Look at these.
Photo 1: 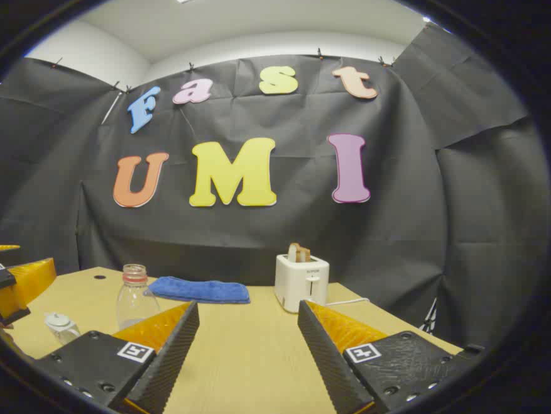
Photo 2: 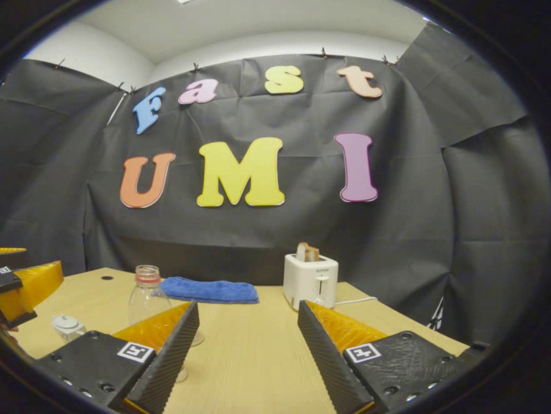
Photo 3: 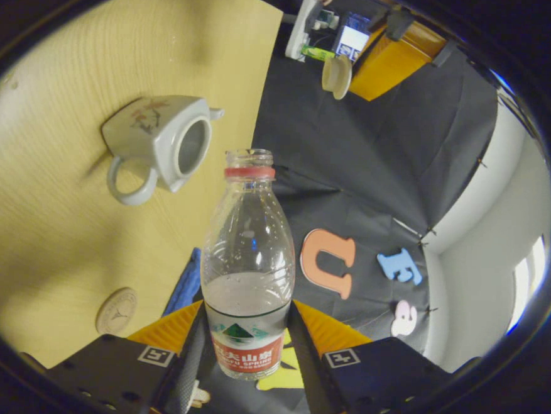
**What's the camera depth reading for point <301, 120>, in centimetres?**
93.3cm

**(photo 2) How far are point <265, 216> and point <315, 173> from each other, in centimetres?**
26.9cm

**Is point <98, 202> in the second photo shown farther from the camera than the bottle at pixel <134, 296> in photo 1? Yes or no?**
yes

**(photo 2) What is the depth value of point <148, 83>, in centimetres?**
106.0cm

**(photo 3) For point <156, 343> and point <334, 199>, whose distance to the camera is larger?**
point <334, 199>

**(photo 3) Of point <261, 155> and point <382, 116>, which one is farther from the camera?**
point <382, 116>

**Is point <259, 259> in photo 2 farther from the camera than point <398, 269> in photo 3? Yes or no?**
no

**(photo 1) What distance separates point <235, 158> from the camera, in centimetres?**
81.3cm

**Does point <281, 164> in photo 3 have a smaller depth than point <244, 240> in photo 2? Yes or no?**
no

